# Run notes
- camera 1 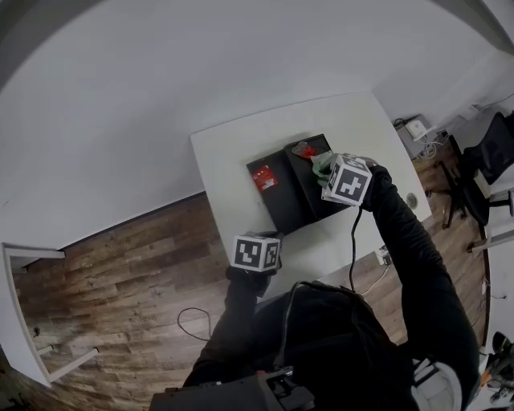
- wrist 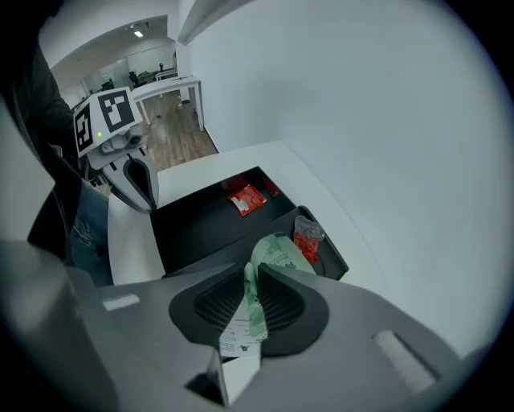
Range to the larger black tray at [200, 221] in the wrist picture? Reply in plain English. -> Maybe 24.1 cm.
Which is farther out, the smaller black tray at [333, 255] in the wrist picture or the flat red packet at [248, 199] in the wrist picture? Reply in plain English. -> I think the flat red packet.
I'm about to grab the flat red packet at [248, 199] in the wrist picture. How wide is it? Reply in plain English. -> My estimate is 6.5 cm.
